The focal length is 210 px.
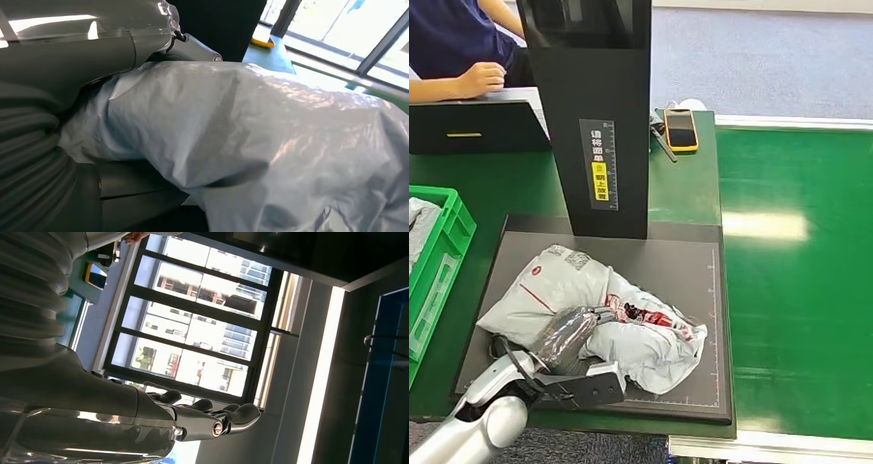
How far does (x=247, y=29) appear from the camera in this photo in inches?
11.00
